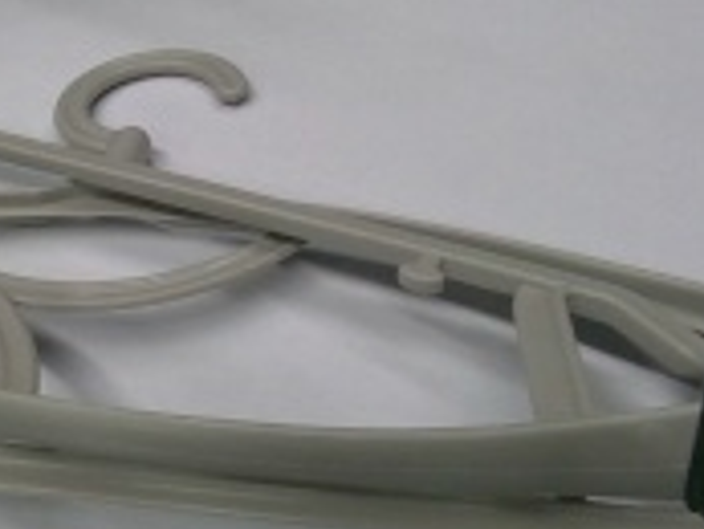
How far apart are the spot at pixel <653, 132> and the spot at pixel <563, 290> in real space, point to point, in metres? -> 0.086m
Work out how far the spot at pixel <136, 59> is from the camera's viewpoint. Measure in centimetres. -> 31.3cm
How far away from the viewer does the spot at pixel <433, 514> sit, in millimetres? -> 172mm
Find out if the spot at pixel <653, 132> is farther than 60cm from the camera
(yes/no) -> no
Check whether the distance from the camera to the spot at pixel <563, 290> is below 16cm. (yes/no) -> no
